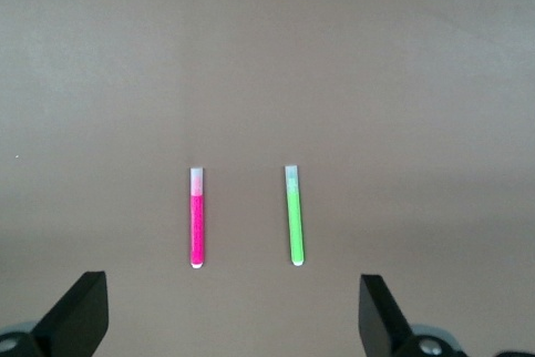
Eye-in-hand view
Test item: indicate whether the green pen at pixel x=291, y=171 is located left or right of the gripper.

right

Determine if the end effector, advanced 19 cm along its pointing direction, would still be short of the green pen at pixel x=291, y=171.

Yep.

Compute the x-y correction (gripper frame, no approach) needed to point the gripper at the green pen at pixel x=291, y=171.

Right by 4.8 cm, down by 4.1 cm.

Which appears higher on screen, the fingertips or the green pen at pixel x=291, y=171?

The green pen at pixel x=291, y=171.

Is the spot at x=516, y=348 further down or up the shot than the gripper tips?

Down.

